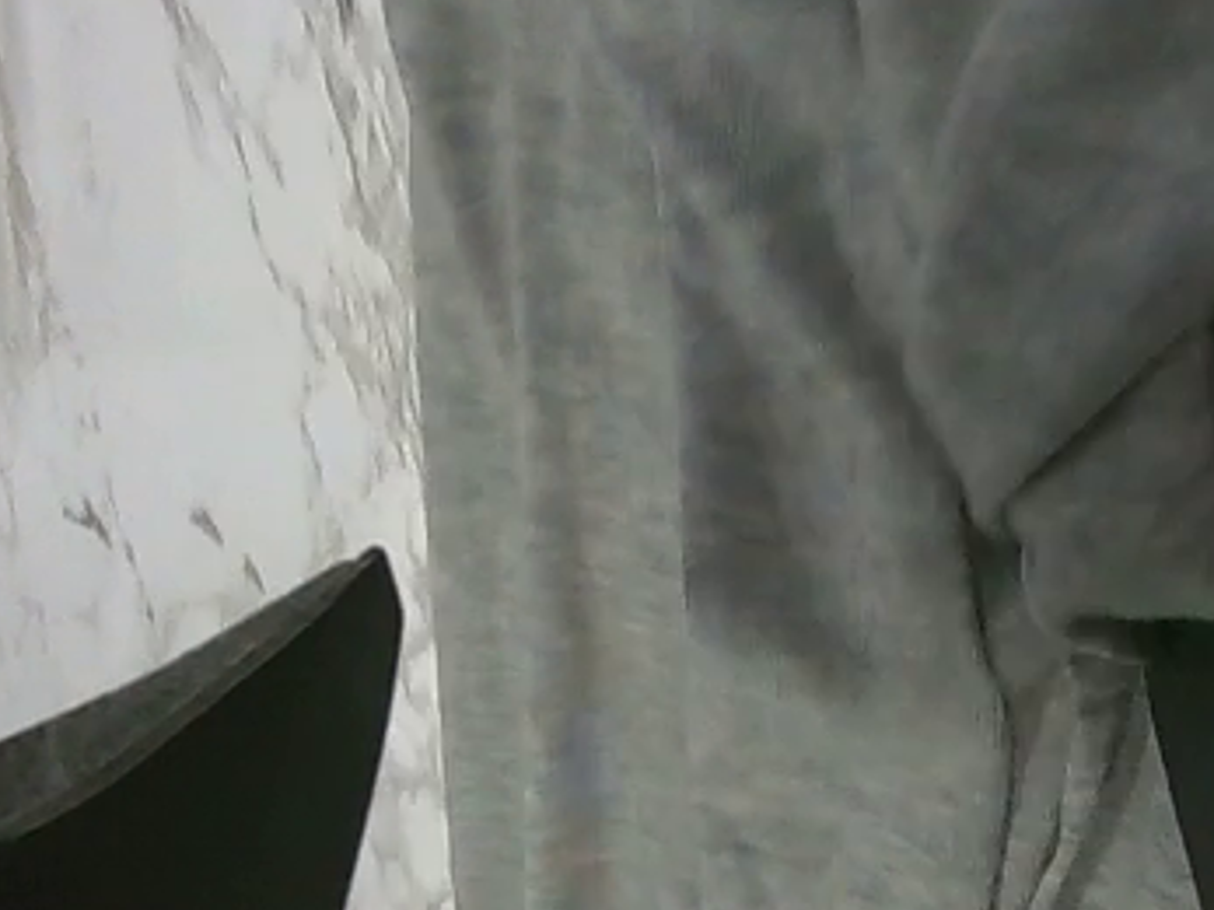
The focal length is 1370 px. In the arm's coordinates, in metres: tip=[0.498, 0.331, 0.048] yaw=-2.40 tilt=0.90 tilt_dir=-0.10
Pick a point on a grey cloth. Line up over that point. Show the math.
Grey cloth: at (1121, 92)
Going straight down, the gripper lands at: (861, 550)
Gap right in the picture ≈ 0.035 m
Gap up in the picture ≈ 0.053 m
Picture right, in the arm's axes = (cos(yaw), sin(yaw)) = (cos(-2.40), sin(-2.40)) = (-0.737, -0.675)
Picture up, in the arm's axes = (-sin(yaw), cos(yaw)) = (0.675, -0.737)
Move = gap right · picture right + gap up · picture up = 0.035 · (-0.737, -0.675) + 0.053 · (0.675, -0.737) = (0.010, -0.063) m
Goal = tip + move = (0.498, 0.331) + (0.010, -0.063) = (0.508, 0.268) m
Length of the move = √(0.010² + (-0.063)²) = 0.064 m
Lined up already (within 0.02 m)? 0.064 ≥ 0.02, so no
